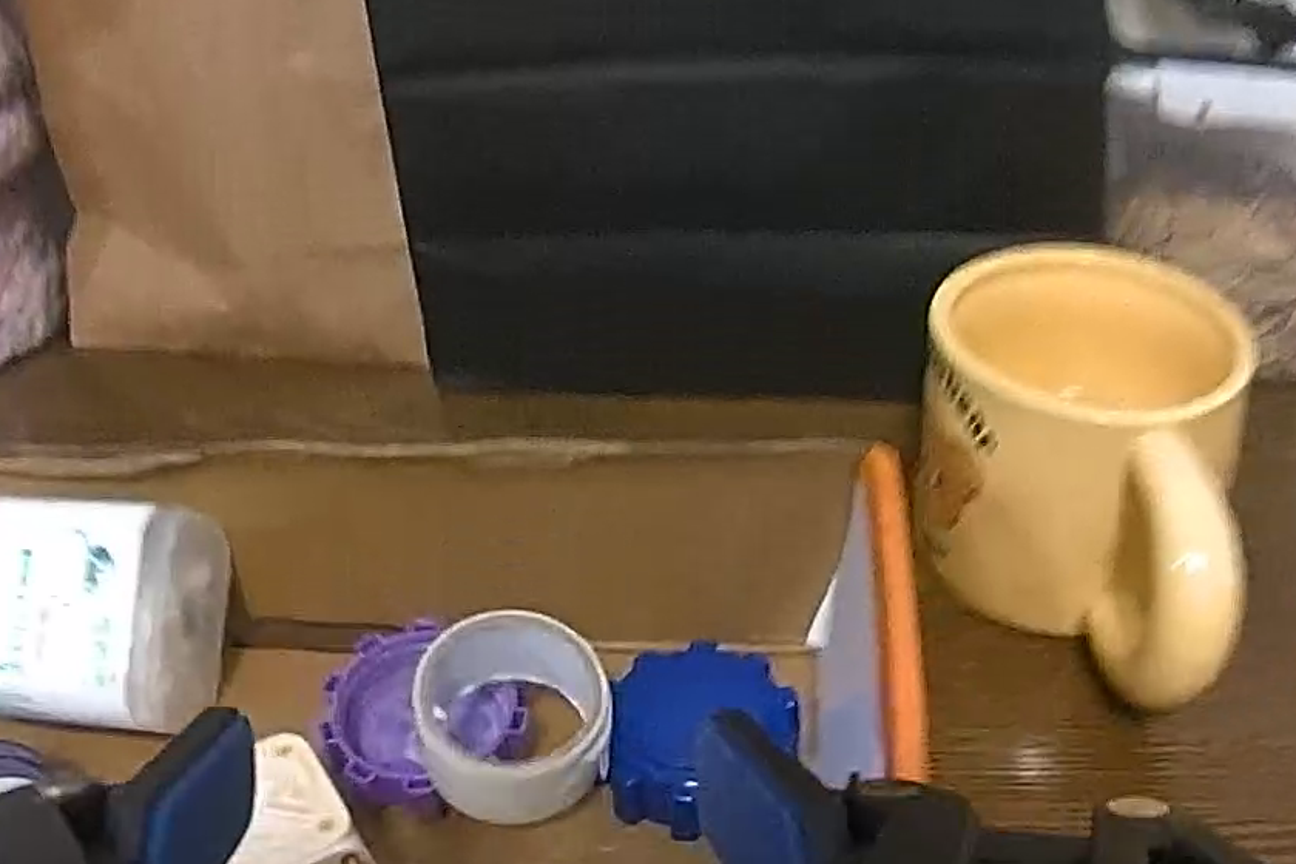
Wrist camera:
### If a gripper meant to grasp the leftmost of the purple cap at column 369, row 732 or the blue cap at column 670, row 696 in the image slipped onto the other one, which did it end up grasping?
the blue cap

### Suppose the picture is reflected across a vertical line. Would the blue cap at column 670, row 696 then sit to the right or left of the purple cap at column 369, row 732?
left

